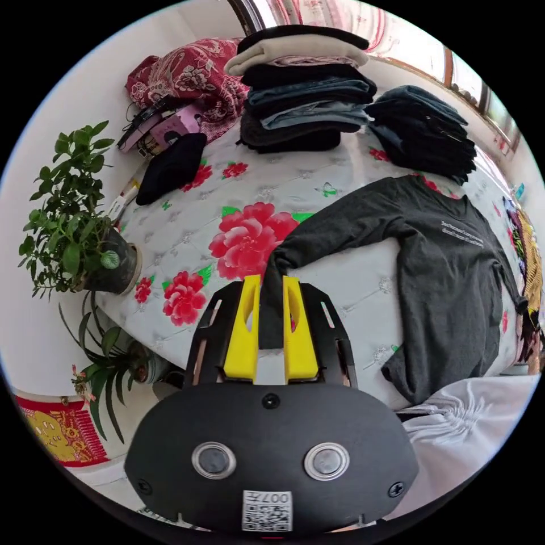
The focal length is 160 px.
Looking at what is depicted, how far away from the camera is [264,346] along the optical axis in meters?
0.283

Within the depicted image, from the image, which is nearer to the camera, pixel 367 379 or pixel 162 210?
pixel 367 379

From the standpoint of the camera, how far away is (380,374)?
0.229 metres

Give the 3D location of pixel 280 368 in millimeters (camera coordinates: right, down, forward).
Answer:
(10, 169, 267)

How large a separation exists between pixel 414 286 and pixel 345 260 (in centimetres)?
16.5

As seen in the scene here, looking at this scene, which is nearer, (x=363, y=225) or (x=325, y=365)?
(x=325, y=365)

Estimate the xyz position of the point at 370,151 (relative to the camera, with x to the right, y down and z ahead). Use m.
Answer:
(0.332, -0.433, 0.388)

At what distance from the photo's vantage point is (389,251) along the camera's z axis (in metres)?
0.293

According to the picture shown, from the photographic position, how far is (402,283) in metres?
0.268

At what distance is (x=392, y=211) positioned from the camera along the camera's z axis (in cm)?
30.5

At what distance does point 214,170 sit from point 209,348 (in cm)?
60.1

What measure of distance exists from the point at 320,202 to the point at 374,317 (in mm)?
286

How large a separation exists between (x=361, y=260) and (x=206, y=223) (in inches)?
15.57

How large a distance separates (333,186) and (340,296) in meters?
0.285

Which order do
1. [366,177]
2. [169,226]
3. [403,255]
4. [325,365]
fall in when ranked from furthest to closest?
[169,226] → [366,177] → [403,255] → [325,365]

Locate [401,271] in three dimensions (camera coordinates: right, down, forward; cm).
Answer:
(26.9, -1.1, 27.4)

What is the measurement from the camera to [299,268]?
320 mm

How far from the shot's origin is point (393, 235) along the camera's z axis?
298 mm

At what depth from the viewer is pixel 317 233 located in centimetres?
31.5

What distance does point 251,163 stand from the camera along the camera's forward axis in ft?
1.457

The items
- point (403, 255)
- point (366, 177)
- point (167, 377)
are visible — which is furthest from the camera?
point (167, 377)

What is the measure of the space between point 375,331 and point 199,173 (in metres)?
0.717

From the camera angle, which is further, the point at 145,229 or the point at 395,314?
the point at 145,229
